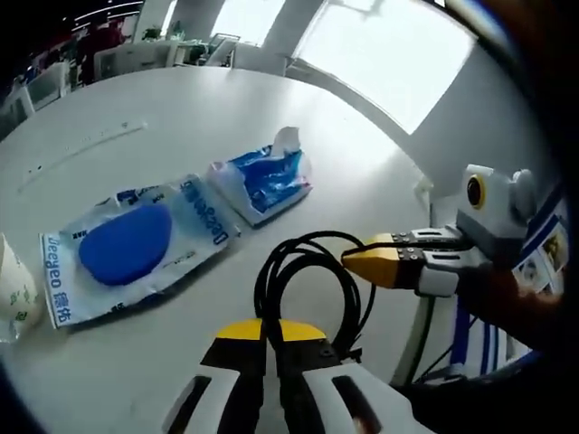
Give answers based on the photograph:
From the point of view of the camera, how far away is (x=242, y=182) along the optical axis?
0.213m

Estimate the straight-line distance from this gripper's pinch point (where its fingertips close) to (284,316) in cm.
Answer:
6.8

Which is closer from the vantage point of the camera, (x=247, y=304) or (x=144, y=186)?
(x=247, y=304)

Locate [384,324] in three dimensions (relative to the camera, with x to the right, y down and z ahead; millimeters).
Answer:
(145, 131, 214)

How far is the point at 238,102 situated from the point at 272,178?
0.322 meters

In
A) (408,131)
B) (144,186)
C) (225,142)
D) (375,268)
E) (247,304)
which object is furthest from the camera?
(408,131)

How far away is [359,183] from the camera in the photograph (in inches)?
14.86

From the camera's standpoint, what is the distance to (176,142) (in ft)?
0.845

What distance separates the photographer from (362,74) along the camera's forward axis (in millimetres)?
1441

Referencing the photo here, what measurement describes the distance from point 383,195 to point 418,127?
171.4 cm

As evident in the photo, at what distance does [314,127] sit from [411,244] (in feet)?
1.420

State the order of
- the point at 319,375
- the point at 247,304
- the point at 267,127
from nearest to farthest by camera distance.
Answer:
the point at 319,375 < the point at 247,304 < the point at 267,127

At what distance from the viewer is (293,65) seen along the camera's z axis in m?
1.845

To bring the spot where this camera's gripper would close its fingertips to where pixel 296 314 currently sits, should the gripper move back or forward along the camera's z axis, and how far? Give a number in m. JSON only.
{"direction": "forward", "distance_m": 0.061}

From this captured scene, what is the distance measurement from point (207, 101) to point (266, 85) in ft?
1.106

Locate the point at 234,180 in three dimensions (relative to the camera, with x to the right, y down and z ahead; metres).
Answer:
(-0.053, -0.058, 0.217)

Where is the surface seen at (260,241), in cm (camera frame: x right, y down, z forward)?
(-2.3, 1.4, 21.7)

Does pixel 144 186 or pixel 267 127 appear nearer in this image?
pixel 144 186

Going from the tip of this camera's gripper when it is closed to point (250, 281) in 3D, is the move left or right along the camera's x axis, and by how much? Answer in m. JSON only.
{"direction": "left", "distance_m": 0.028}

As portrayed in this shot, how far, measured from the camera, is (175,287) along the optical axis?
0.157 metres

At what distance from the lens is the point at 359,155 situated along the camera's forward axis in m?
0.476

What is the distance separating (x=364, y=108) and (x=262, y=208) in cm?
213.5

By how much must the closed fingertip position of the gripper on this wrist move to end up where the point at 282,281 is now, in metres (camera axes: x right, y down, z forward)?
(0.004, -0.015, 0.005)

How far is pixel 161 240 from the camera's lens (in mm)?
162

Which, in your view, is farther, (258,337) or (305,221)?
(305,221)

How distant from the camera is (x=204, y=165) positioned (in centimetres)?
25.1

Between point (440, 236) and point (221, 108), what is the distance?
458 mm
